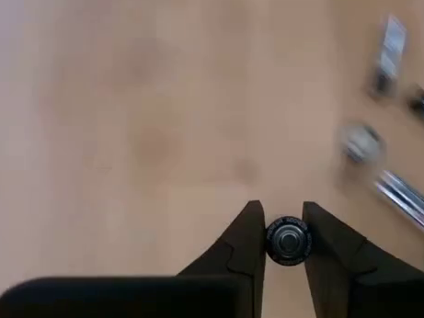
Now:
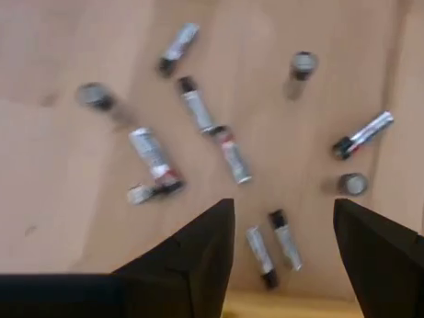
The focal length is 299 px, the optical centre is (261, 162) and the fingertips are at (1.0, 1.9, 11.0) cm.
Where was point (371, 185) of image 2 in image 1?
out of view
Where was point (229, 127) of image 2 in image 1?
out of view
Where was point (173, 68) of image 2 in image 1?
[390, 86]
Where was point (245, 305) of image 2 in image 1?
out of view
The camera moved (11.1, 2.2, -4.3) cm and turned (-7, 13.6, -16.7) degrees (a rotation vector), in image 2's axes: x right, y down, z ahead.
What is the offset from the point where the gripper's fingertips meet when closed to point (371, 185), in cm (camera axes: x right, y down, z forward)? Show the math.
Match in image 1: out of view, so can't triangulate
Depth ≈ 21.1 cm
Right of the camera = (x - centre x) * depth / focal length = (371 - 261) * 21.1 / 299 = 7.8 cm
Down from the camera = (y - centre y) * depth / focal length = (185 - 162) * 21.1 / 299 = 1.6 cm
Offset = (right, down, depth) - fingertips = (7.8, 1.6, 21.1) - (1.0, 1.9, 11.0) = (6.8, -0.3, 10.1) cm
Would closing now pinch that exact spot? no
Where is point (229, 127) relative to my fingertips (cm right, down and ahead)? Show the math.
Match in image 1: out of view, so can't triangulate
Depth ≈ 20.5 cm
Right of the camera = (x - centre x) * depth / focal length = (229 - 261) * 20.5 / 299 = -2.2 cm
Down from the camera = (y - centre y) * depth / focal length = (127 - 162) * 20.5 / 299 = -2.4 cm
Offset = (right, down, depth) - fingertips = (-2.2, -2.4, 20.5) - (1.0, 1.9, 11.0) = (-3.2, -4.3, 9.5) cm
Would closing now pinch that exact spot? no
